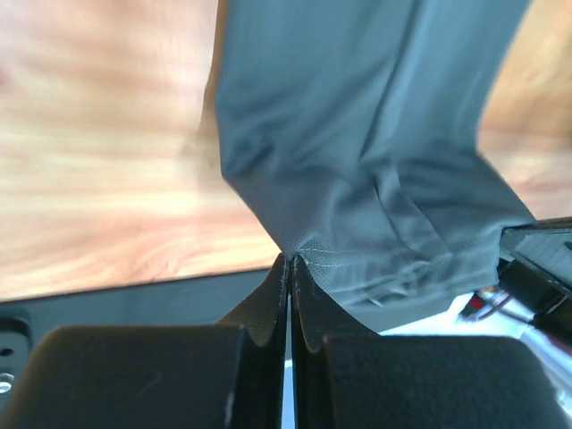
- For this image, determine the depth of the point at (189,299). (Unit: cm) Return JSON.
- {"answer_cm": 23.7}
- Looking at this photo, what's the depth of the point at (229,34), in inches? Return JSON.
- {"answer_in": 6.3}
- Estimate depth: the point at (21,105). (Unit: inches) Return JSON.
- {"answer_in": 5.5}
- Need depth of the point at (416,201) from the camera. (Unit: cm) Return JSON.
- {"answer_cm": 23.7}
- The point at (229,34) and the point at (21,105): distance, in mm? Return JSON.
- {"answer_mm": 92}
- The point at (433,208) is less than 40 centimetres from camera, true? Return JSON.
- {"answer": true}
